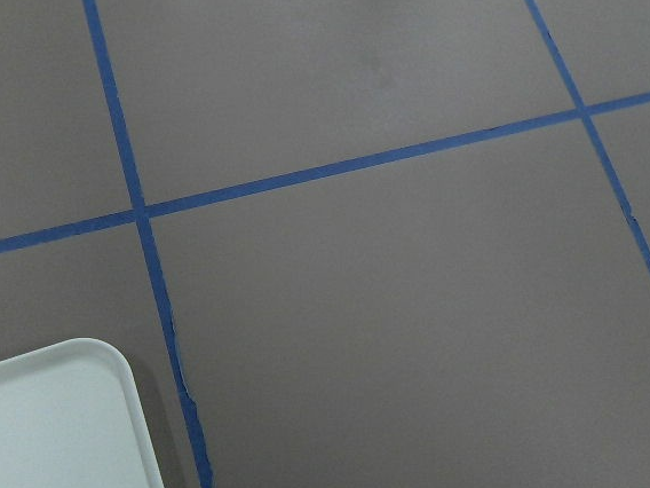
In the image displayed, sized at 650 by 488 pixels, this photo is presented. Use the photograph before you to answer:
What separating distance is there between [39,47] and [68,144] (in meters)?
0.089

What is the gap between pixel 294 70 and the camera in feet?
1.496

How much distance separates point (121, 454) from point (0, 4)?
365mm

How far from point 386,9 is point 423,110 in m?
0.104

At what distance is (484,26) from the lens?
19.90 inches

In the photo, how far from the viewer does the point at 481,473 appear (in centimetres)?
39.0

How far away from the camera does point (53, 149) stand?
39.9cm

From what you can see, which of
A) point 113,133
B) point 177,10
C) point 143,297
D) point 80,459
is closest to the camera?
point 80,459

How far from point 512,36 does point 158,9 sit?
0.321 m

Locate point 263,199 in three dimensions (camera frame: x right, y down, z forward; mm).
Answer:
(-48, -35, 418)

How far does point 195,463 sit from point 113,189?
0.681ft

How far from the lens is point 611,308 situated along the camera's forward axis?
0.447m

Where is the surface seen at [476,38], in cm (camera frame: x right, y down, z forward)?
(14.0, -19.0, 50.0)

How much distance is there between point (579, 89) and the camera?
0.505m

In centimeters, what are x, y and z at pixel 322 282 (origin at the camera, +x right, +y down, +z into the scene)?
(-0.2, 3.0, 40.9)

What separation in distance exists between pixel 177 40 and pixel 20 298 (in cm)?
24.0

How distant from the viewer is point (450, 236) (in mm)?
439

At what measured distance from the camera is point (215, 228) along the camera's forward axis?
405mm

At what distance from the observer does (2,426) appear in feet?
1.113

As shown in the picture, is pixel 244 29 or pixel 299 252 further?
pixel 244 29

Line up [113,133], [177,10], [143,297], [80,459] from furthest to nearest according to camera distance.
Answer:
[177,10], [113,133], [143,297], [80,459]

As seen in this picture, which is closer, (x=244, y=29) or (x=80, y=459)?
(x=80, y=459)

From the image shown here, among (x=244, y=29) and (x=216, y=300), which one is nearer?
(x=216, y=300)
